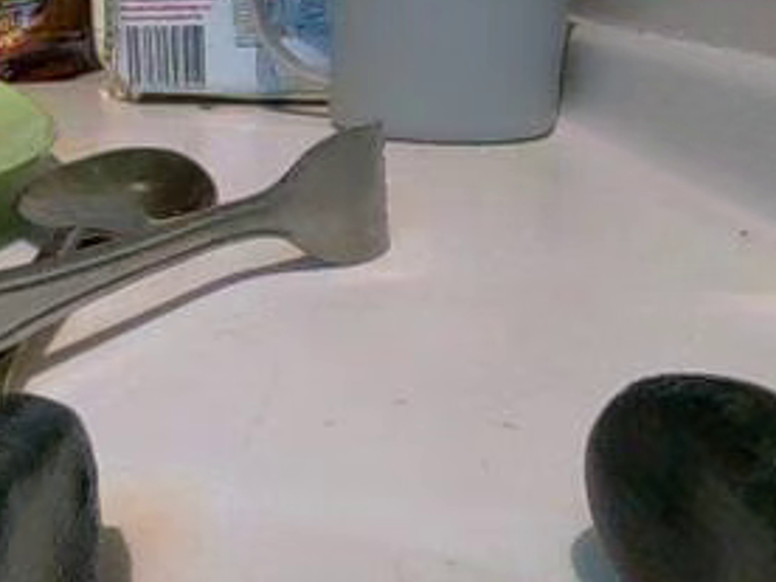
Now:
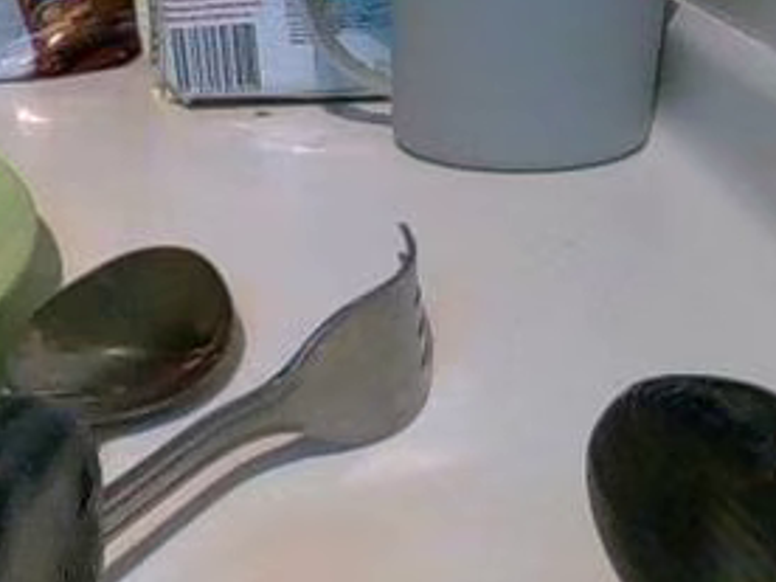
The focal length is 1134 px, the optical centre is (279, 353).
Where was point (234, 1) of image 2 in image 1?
[186, 4]
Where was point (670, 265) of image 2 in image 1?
[583, 188]
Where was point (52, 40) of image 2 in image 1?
[5, 48]
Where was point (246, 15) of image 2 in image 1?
[196, 17]
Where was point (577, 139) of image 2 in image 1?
[496, 116]
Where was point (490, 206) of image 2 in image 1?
[423, 159]
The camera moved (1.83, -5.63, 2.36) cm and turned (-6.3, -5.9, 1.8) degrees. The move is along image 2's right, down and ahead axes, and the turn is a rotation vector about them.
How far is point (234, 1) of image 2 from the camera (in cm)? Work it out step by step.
Match in image 1: (186, 4)
Lens distortion: small
With the camera's turn undone = (186, 4) rotated by (6.3, 5.9, -1.8) degrees = (288, -135)
Parallax in y = -135 − 1 = -136 px
Pixels from centre = -135 − 353 = -488 px
Depth = (focal length × move down − pixels from centre × move ahead) / parallax = (1134 × (-5.63) − (-488) × 2.36) / (-136) = (-6384.42 − (-1151.68)) / (-136) = -5232.74 / (-136) = 38.5 cm
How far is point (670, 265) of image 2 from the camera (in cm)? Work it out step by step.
Match in image 1: (583, 188)
Lens distortion: small
With the camera's turn undone = (583, 188) rotated by (6.3, 5.9, -1.8) degrees = (713, 38)
Parallax in y = 38 − 265 = -227 px
Pixels from centre = 38 − 353 = -315 px
Depth = (focal length × move down − pixels from centre × move ahead) / parallax = (1134 × (-5.63) − (-315) × 2.36) / (-227) = (-6384.42 − (-743.4)) / (-227) = -5641.02 / (-227) = 24.9 cm
